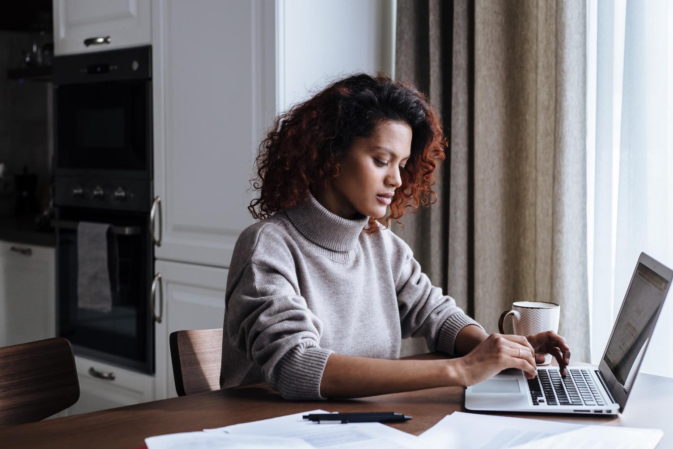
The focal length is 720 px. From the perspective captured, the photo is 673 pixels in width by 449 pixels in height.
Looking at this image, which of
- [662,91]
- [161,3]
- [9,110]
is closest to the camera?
[662,91]

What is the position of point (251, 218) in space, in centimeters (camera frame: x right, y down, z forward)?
(-25, -2, 214)

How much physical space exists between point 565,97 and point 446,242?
0.61m

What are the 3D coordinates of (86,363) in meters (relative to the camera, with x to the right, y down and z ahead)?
(-0.94, 0.52, 2.73)

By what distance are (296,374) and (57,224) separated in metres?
1.95

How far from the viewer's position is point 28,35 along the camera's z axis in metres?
3.81

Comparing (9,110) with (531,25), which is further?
(9,110)

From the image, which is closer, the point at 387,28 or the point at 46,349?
the point at 46,349

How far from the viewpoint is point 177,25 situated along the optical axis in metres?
2.32

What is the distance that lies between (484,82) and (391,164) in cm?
89

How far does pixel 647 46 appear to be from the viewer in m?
1.86

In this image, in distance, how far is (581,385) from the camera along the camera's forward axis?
116 cm

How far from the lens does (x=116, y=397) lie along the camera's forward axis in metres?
2.64

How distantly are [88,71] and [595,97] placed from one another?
5.72 feet

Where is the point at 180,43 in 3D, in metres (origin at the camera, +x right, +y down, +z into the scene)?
(-0.50, -0.58, 2.31)

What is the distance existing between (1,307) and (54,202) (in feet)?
2.38

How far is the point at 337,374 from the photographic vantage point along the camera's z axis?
109 centimetres

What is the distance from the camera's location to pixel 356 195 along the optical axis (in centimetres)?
136

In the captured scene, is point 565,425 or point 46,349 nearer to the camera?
point 565,425

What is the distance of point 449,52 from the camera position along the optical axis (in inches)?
91.0

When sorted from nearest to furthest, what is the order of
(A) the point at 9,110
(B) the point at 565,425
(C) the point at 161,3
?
(B) the point at 565,425
(C) the point at 161,3
(A) the point at 9,110

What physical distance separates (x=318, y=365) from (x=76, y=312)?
1925 mm

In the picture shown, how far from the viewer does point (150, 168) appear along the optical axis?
2461 millimetres
